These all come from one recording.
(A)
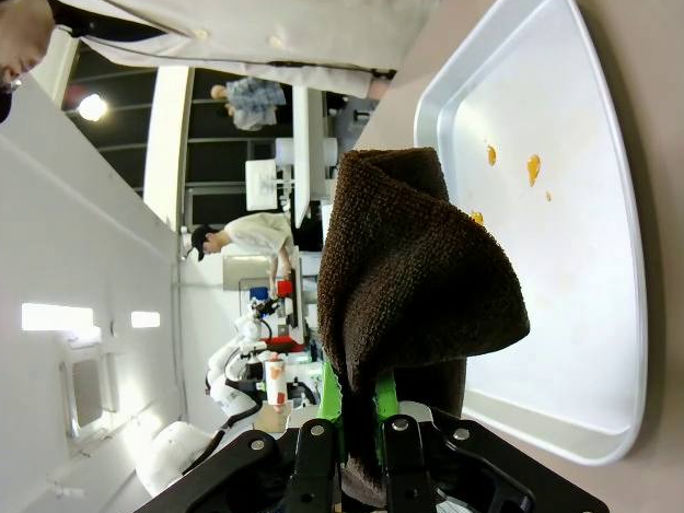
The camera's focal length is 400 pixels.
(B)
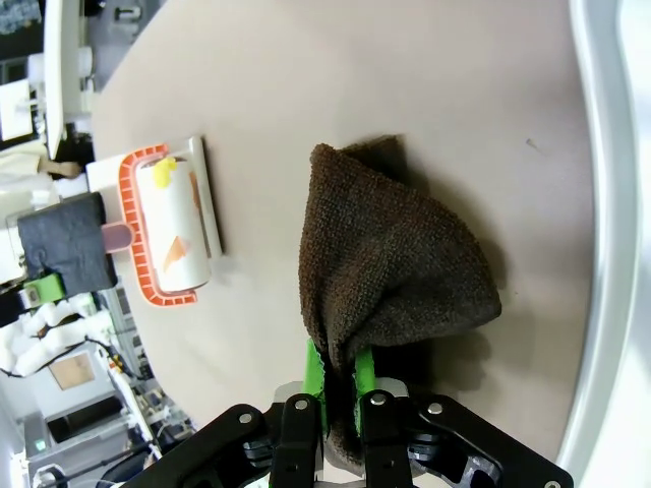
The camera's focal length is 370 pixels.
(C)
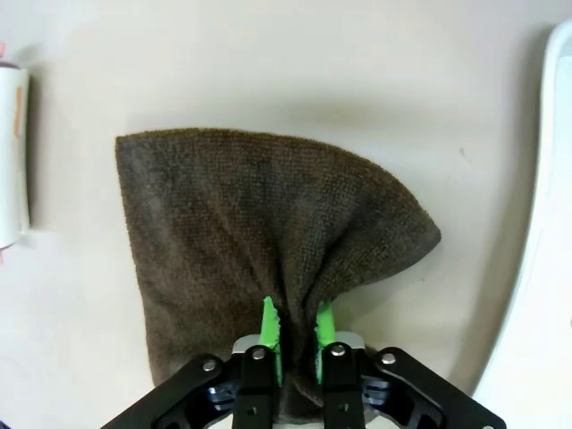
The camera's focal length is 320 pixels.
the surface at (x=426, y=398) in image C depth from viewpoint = 3 inches
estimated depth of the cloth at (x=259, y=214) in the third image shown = 5 inches
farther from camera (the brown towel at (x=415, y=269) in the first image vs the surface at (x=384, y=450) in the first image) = the brown towel at (x=415, y=269) in the first image
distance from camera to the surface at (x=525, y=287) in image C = 5 inches
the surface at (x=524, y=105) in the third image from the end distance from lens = 12 inches
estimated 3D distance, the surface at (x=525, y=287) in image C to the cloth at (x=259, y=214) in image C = 6 inches
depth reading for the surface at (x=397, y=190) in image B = 5 inches
